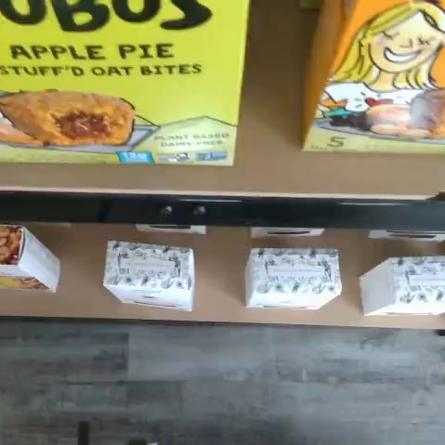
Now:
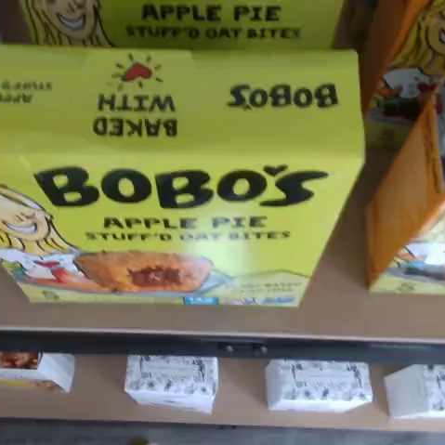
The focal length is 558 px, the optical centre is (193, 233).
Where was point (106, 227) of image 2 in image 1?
[14, 57]
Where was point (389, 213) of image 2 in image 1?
[317, 61]
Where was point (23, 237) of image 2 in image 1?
out of view
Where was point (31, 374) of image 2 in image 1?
[13, 271]
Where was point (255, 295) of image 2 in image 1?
[186, 150]
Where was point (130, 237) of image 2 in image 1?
[42, 71]
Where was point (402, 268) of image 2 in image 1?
[327, 118]
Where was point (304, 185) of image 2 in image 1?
[198, 0]
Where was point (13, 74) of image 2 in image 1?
out of view
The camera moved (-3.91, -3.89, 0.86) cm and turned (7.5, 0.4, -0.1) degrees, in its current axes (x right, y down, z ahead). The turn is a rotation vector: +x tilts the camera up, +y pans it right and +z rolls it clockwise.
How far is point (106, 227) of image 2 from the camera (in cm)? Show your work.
In image 1: (14, 57)
Lens distortion: small
Corrected for the turn = (14, 57) rotated by (-7.5, -0.4, 0.1) degrees = (16, 134)
Shift in y = 134 - 227 = -93 px
Pixels from centre = 134 - 233 = -99 px
Depth = (focal length * move down - pixels from centre * move ahead) / shift = (558 * (-3.89) - (-99) * 0.86) / (-93) = (-2170.62 - (-85.14)) / (-93) = -2085.48 / (-93) = 22.4 cm
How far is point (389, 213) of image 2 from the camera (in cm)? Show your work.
In image 1: (317, 61)
Lens distortion: small
Corrected for the turn = (317, 61) rotated by (-7.5, -0.4, 0.1) degrees = (309, 139)
Shift in x = 309 - 389 = -80 px
Pixels from centre = 309 - 193 = 116 px
Depth = (focal length * move right - pixels from centre * move ahead) / shift = (558 * (-3.91) - 116 * 0.86) / (-80) = (-2181.78 - 99.76) / (-80) = -2281.54 / (-80) = 28.5 cm
